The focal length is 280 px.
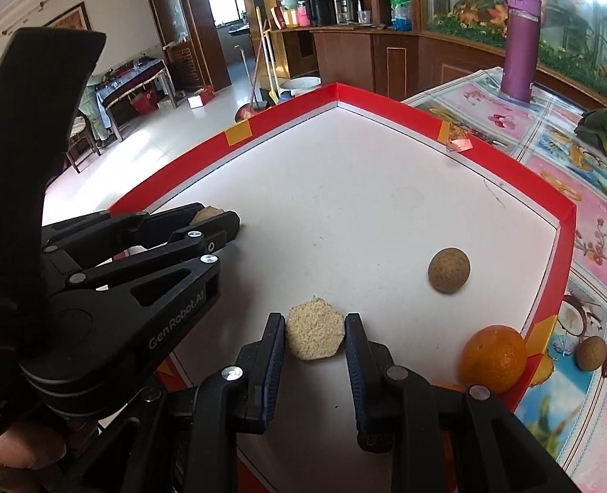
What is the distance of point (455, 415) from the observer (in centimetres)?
5.9

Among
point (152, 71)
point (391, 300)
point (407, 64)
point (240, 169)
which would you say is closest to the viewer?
point (391, 300)

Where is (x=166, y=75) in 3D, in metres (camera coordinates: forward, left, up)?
(2.687, 1.765, 2.168)

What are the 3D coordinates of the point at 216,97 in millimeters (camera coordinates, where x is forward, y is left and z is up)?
(2842, 1059, 1790)

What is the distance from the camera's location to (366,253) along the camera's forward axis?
15.5 centimetres

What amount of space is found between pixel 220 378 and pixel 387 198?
0.500 ft

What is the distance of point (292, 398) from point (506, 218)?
182 millimetres

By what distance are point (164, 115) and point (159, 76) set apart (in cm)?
56.0

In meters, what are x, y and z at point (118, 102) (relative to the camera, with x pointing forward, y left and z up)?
(2.664, 2.469, 1.905)

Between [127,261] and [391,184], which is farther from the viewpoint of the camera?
[391,184]

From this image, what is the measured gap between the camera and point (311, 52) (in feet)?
5.60

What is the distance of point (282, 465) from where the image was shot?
0.09m

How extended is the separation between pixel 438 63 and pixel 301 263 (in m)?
1.42

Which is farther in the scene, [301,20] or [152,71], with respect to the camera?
[152,71]

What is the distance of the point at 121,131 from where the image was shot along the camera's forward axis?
2809mm

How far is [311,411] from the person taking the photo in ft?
0.35

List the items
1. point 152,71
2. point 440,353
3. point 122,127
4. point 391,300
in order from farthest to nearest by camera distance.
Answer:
point 122,127
point 152,71
point 391,300
point 440,353

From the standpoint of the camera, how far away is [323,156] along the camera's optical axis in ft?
0.72

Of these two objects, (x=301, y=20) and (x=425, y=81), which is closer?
(x=425, y=81)

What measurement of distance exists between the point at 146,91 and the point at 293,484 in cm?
422.8

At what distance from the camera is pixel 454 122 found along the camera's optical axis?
0.848ft

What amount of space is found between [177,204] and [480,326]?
0.742 feet

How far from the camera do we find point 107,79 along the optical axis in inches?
95.78
